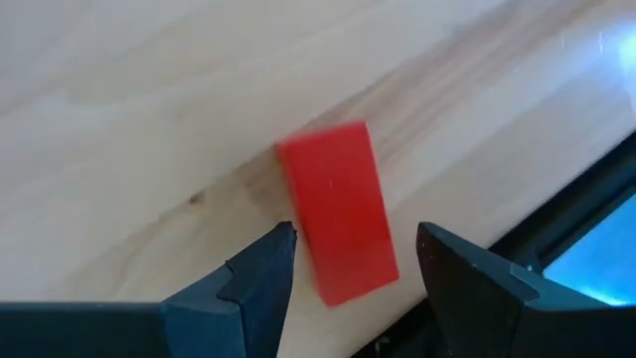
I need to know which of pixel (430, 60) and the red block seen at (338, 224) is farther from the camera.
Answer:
Pixel (430, 60).
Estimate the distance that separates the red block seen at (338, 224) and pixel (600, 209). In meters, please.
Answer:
0.159 m.
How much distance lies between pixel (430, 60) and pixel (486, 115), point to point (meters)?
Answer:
0.038 m.
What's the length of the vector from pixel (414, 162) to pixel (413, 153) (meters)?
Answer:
0.004 m.
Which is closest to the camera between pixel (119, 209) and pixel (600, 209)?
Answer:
Pixel (119, 209).
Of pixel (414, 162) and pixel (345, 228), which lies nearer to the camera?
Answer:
Pixel (345, 228).
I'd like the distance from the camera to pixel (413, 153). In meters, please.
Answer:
0.135 m.
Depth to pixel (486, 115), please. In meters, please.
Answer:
0.145 m.
